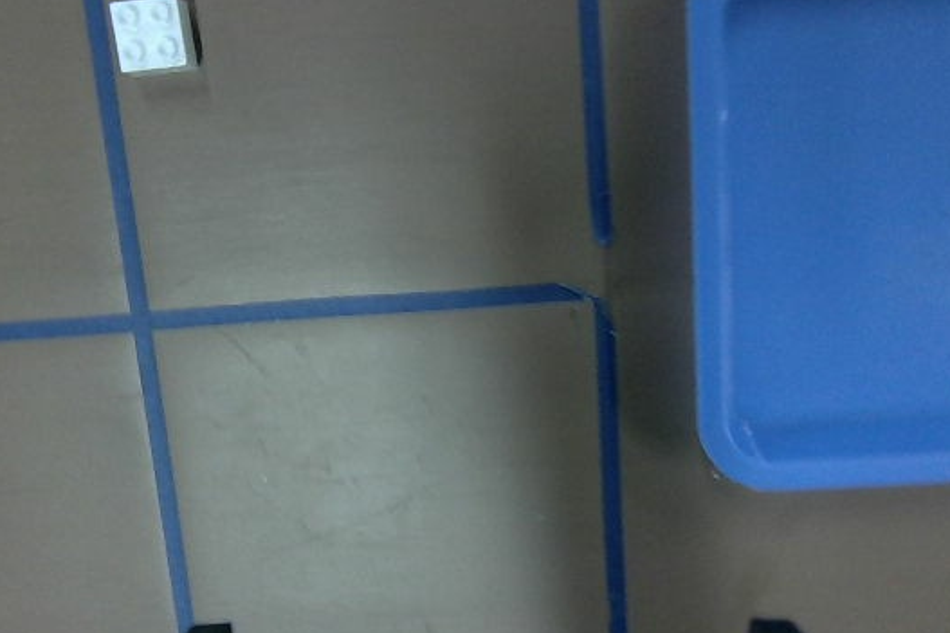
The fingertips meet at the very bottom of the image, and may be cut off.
Left or right: where is the white block relative to the jaws? Answer: left
100mm forward along the gripper axis — would that still leave it short of the white block? Write 1 for yes and 0 for no. Answer: 1
Which way, up or down in the wrist camera picture, should the jaws move so they point straight at the white block? Answer: up
